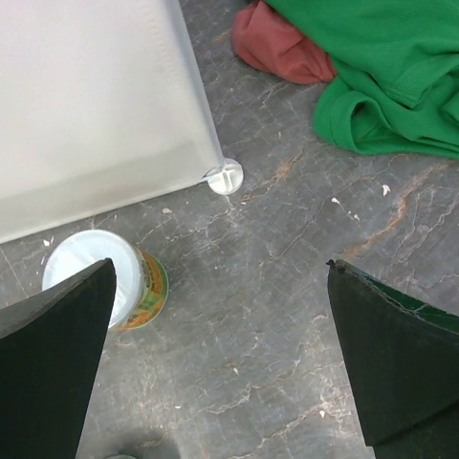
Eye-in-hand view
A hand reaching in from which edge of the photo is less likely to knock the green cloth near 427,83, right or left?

left

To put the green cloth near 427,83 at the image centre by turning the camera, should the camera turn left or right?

right

